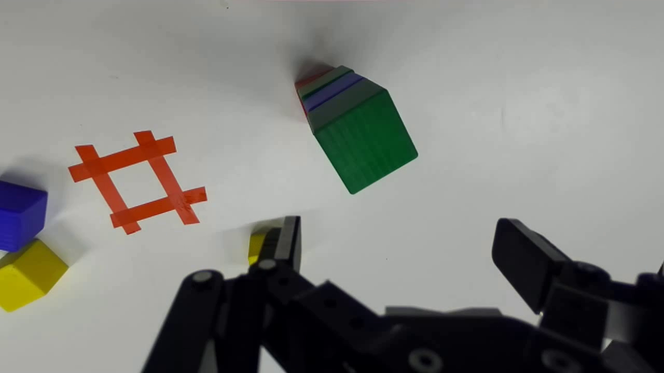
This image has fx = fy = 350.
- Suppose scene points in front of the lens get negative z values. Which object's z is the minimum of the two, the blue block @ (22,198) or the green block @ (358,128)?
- The blue block
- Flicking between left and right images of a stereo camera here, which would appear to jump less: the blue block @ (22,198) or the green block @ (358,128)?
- The blue block
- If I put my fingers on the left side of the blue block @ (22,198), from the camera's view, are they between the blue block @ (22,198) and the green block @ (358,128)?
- No
